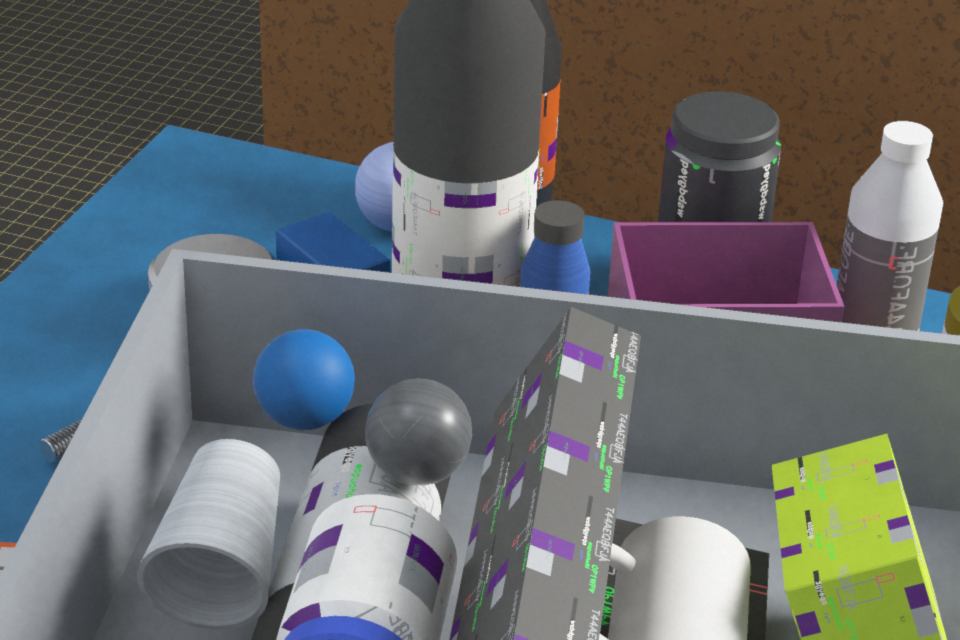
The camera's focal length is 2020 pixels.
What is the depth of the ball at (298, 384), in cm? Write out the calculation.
Real size: about 5.6 cm
Edge pixels: (268, 415), (339, 344)
Size in pixels = sqrt((339 - 268)^2 + (415 - 344)^2) = 100 px
Distance from the camera = focal length * real size / size in pixels = 2020 * 5.6 / 100 = 113.1 cm
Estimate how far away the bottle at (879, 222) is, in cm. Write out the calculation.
Real size: about 5.7 cm
Edge pixels: (847, 217), (937, 232)
Size in pixels = sqrt((937 - 847)^2 + (232 - 217)^2) = 91 px
Distance from the camera = focal length * real size / size in pixels = 2020 * 5.7 / 91 = 126.5 cm
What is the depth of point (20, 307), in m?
1.337
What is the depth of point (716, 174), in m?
1.281
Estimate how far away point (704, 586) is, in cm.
95.2
